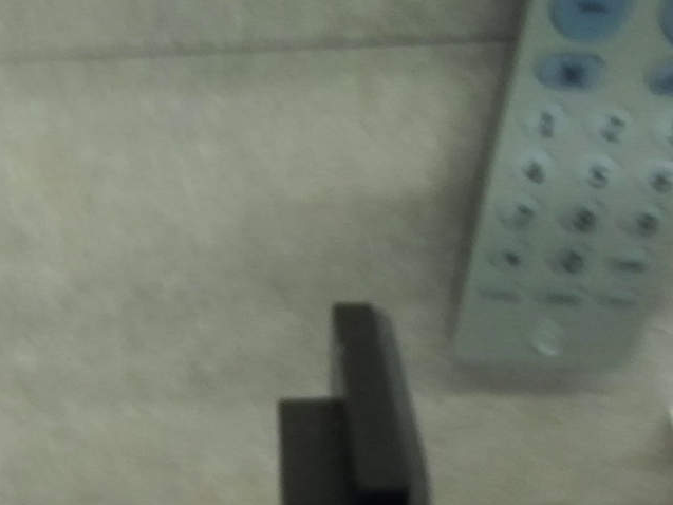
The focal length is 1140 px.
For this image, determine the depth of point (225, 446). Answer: Approx. 35.9 cm
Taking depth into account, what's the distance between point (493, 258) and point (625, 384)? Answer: Approx. 9.7 cm
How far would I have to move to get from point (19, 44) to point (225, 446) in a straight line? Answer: Approx. 15.2 cm
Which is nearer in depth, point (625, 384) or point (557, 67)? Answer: Point (557, 67)
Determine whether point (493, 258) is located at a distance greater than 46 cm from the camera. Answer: No
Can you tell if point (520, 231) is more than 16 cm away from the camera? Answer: Yes
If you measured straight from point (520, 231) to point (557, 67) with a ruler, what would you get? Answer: Approx. 4.2 cm
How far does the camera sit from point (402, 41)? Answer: Approx. 26.1 cm
